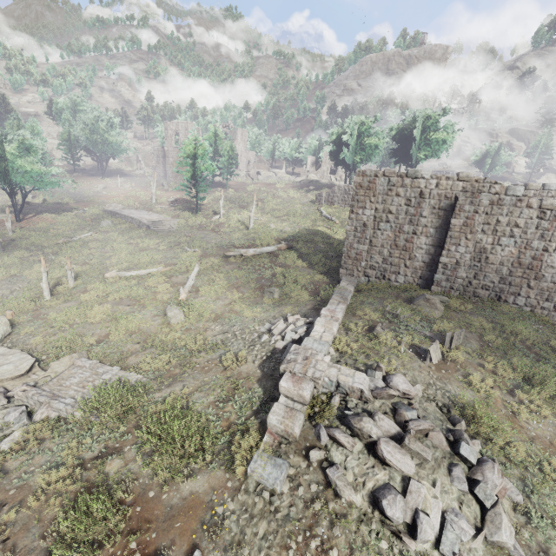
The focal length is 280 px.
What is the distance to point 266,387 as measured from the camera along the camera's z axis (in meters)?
9.00

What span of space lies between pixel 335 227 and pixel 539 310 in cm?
1773

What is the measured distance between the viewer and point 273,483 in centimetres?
617

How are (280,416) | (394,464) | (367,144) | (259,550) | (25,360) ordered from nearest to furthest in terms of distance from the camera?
(259,550) → (394,464) → (280,416) → (25,360) → (367,144)

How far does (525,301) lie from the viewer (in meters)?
14.1

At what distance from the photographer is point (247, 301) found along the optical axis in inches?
605

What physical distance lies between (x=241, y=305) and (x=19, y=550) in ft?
35.9

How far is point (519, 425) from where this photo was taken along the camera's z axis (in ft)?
27.2

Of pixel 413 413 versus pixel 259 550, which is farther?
pixel 413 413

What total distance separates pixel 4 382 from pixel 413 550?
1299 cm

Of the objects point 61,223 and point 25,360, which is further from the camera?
point 61,223

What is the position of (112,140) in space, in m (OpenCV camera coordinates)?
(-34.25, -28.50, 57.53)

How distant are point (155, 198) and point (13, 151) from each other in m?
15.9

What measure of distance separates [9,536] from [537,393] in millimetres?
14402

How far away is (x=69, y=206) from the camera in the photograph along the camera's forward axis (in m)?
39.4

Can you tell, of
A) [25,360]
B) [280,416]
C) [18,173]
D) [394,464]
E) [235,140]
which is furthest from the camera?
[235,140]

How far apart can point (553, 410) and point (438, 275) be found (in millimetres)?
7368

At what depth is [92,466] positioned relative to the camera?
6.76 meters

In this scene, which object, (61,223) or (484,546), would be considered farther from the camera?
(61,223)

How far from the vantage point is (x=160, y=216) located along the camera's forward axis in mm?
34750

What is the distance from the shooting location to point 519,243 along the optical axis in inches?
530

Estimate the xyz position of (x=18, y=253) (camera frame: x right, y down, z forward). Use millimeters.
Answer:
(-21382, -2041, 22922)

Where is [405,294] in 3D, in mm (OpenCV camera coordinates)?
(6842, 864, 14945)
